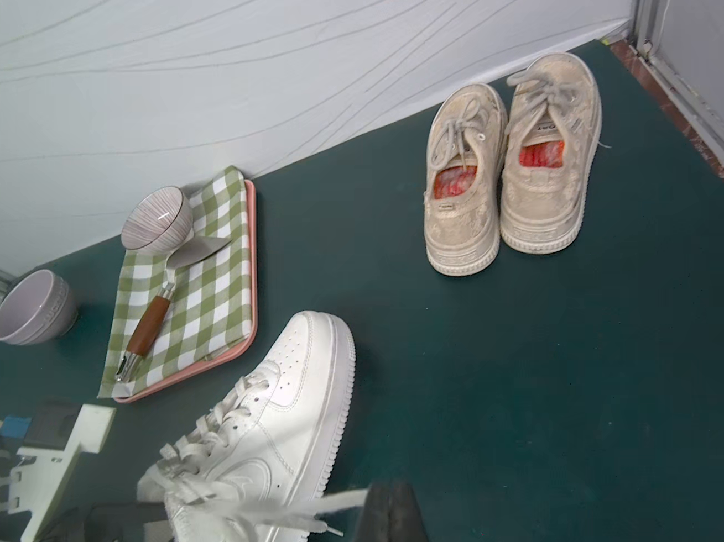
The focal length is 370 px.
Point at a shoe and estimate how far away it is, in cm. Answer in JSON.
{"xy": [555, 116], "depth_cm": 36.1}
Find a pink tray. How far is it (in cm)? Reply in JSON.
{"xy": [237, 349], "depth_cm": 44.6}
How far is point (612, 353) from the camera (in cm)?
32.3
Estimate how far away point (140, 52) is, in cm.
47.9
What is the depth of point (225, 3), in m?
0.448
